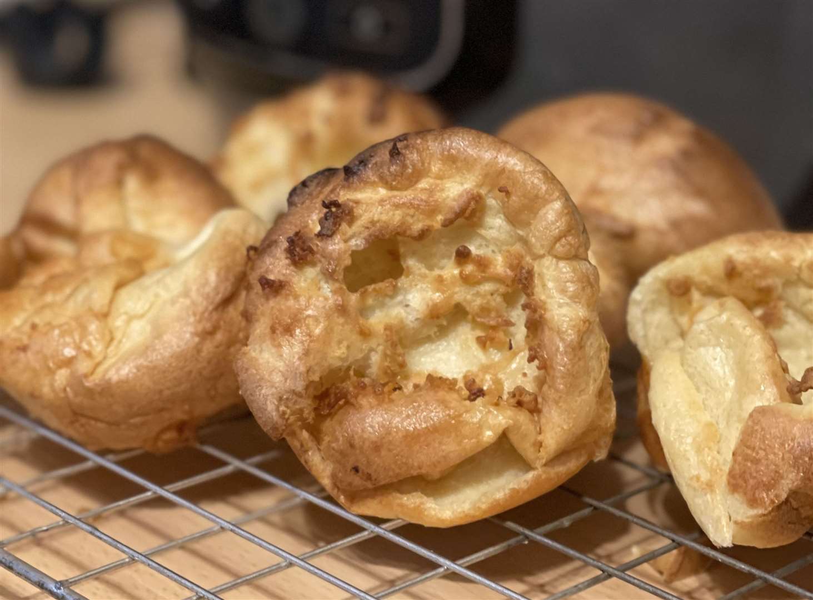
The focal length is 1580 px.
A gripper closing on the crispy browned crust at column 414, row 298 needs an opening of about 8.0 cm.
Measured from the camera, the crispy browned crust at column 414, row 298 is 33.5 cm away.
